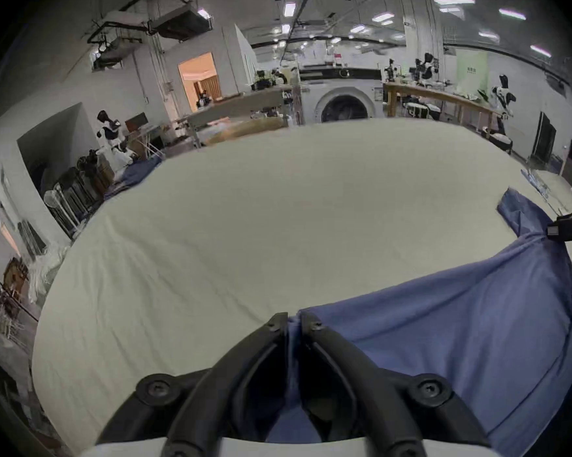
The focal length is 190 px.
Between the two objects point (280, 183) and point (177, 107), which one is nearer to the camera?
point (280, 183)

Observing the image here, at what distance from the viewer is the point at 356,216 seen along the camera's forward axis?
0.266m

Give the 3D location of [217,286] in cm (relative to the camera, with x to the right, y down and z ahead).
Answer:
(-8.7, 7.2, 21.6)

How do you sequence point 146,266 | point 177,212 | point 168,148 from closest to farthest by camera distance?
1. point 146,266
2. point 177,212
3. point 168,148

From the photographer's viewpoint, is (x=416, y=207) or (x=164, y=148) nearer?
(x=416, y=207)

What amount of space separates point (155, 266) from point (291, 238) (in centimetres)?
23.1

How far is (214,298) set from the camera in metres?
0.203

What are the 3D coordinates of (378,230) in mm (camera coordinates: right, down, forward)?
(129, 3, 239)

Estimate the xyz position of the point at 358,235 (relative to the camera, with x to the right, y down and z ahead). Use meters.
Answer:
(0.098, 0.009, 0.240)

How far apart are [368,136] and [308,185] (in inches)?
14.61

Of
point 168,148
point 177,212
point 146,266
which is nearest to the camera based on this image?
point 146,266

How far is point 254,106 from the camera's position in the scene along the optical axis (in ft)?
3.620

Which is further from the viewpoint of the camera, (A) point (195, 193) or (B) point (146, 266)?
(A) point (195, 193)

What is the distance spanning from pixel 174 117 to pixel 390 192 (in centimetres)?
628.7

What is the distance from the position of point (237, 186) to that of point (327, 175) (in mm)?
195

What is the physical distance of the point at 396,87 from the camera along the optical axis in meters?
0.904

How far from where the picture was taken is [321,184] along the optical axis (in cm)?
34.4

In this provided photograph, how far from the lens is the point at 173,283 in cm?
22.7

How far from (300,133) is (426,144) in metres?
0.459

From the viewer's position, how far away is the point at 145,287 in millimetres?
226

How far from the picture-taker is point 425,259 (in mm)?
191

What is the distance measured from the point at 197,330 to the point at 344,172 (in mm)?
377

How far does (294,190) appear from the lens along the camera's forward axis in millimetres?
342
